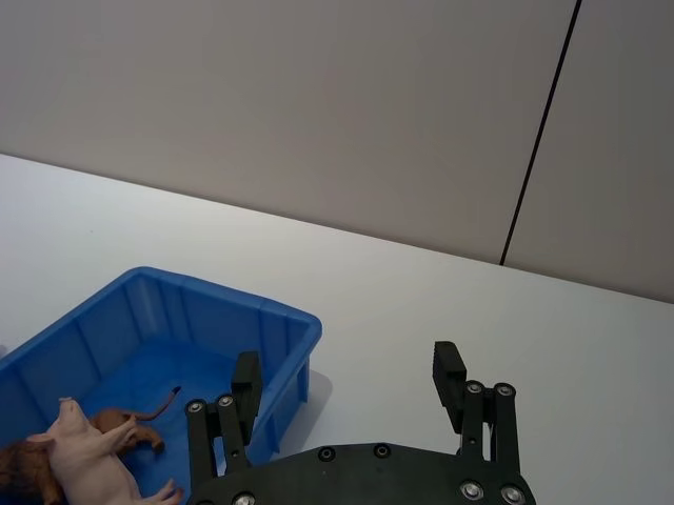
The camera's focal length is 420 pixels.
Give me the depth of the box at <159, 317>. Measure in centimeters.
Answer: It's 36.8 centimeters away.
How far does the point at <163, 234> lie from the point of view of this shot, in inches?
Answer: Around 21.1 inches.
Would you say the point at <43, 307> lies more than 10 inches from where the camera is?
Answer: yes
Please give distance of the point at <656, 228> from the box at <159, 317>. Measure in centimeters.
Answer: Straight line: 49.1 centimeters.
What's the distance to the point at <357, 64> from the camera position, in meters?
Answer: 0.458 meters.
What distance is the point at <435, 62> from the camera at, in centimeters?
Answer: The point at <435, 62> sits about 42.5 centimeters away.
